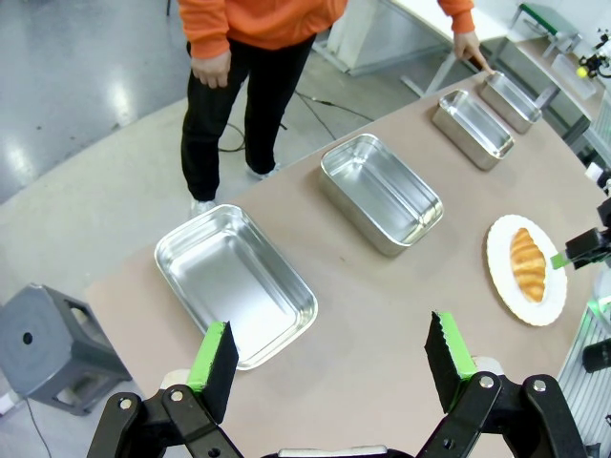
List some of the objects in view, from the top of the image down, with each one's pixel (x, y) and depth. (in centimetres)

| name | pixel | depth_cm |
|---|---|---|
| rectangular metal tray | [497, 91] | 74.5 |
| rectangular metal tray | [464, 120] | 71.9 |
| rectangular metal tray | [383, 197] | 55.7 |
| white plate | [501, 233] | 57.4 |
| croissant | [527, 260] | 52.6 |
| rectangular metal tray | [220, 265] | 44.7 |
| gray plastic stool | [48, 357] | 67.5 |

